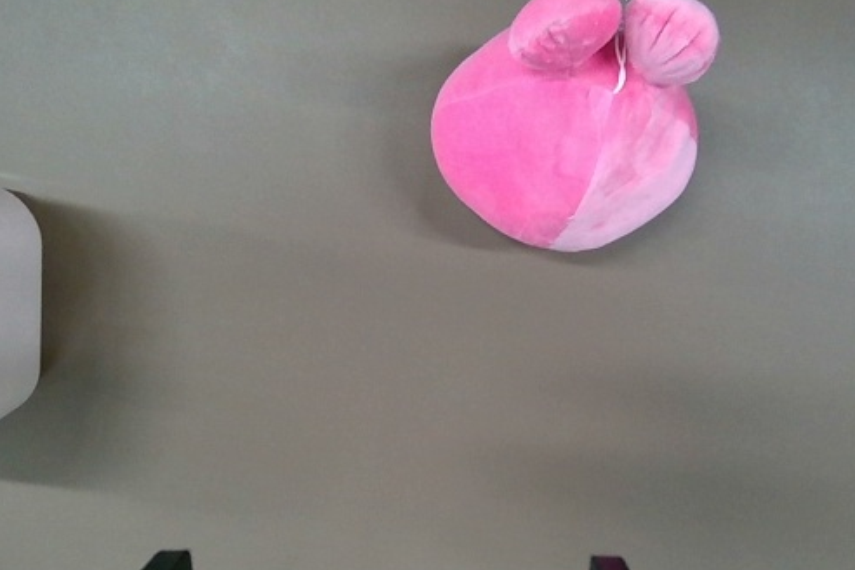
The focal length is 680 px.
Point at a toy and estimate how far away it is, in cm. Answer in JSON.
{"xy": [570, 124], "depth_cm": 39.7}
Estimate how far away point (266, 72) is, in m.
0.535
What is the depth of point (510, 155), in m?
0.426
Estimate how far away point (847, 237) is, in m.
0.554
